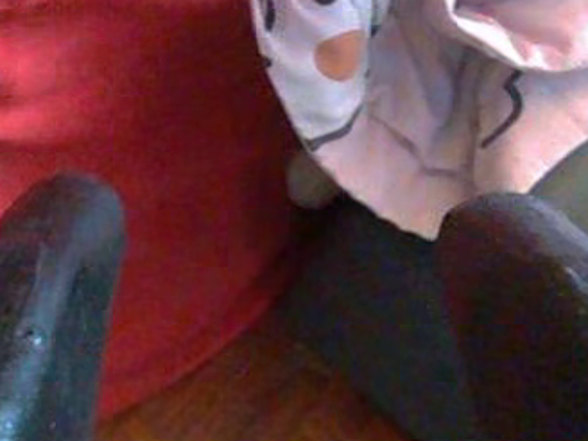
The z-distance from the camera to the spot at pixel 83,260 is 78 millimeters.
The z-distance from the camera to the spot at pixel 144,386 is 545 millimeters.
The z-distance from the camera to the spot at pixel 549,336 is 77 millimeters.
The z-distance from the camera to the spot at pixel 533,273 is 82 millimeters.
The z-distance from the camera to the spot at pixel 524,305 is 83 millimeters.
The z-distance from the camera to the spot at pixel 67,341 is 69 millimeters.
